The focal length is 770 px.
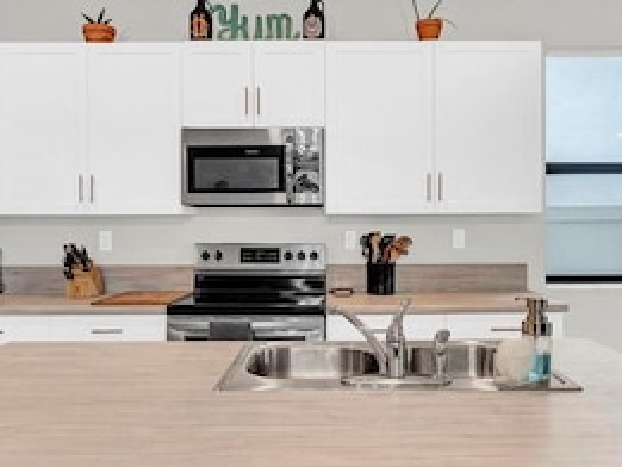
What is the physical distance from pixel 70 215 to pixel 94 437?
2.90 metres

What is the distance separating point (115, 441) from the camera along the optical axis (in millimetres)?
1288

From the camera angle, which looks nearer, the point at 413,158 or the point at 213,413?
the point at 213,413

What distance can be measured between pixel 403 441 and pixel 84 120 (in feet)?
10.2

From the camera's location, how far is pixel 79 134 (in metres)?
3.94

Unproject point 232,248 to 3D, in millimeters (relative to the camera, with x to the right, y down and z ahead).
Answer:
(-430, 83, 4252)

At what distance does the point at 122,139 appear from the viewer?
12.9ft

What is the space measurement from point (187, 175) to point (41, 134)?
2.54ft

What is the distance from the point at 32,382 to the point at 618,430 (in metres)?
1.24

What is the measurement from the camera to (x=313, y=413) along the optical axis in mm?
1477

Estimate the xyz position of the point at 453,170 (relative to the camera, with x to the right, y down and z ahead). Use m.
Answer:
(0.73, -0.32, 3.91)

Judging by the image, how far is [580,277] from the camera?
14.3 feet

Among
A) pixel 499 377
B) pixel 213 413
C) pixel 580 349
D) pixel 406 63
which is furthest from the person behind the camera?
pixel 406 63

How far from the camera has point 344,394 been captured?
164 centimetres

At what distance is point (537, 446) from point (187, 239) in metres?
3.23

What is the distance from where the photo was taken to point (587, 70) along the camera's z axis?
432 centimetres

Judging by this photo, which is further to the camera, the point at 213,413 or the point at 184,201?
the point at 184,201

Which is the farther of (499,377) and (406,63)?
(406,63)

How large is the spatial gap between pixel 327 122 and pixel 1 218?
189 centimetres

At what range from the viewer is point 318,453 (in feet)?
4.01

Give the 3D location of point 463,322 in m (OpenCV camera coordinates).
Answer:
(0.72, 0.42, 3.62)

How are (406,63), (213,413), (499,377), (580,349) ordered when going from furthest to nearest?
1. (406,63)
2. (580,349)
3. (499,377)
4. (213,413)

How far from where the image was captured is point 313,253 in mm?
4221
